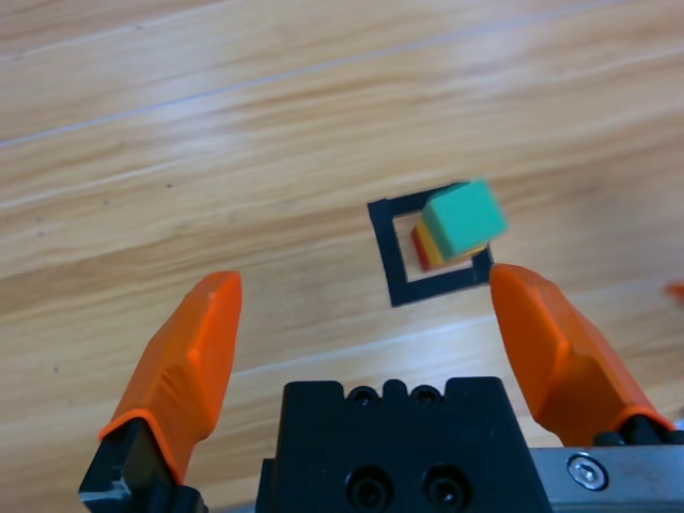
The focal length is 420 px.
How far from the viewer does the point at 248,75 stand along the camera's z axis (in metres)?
0.437

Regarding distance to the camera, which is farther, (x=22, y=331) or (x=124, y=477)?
(x=22, y=331)

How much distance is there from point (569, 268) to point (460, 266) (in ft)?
0.330

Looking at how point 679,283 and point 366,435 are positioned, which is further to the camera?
point 679,283

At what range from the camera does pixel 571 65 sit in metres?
0.419

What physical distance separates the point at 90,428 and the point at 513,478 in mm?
434

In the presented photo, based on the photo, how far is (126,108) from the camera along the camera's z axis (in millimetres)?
439

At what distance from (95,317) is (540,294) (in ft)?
1.364

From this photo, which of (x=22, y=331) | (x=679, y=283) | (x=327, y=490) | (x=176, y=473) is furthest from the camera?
(x=22, y=331)

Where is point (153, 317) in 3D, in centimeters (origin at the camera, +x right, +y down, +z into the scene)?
(-18.0, 5.6, 40.2)

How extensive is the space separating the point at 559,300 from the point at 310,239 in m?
0.310

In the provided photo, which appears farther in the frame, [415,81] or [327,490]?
[415,81]

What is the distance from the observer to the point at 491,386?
0.080 m

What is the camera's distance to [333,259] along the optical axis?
0.402 metres

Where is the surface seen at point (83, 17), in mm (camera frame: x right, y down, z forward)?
(-284, -268, 459)

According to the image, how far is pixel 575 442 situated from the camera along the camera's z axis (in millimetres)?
98

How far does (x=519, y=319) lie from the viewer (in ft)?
0.384

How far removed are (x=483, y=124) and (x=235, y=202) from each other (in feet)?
0.844

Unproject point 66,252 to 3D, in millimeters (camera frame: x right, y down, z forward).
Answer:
(-274, -7, 417)

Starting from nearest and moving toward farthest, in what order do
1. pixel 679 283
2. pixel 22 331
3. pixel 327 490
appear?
pixel 327 490 → pixel 679 283 → pixel 22 331

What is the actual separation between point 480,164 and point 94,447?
45.1cm

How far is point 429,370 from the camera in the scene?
381mm

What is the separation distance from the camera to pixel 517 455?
0.219 feet
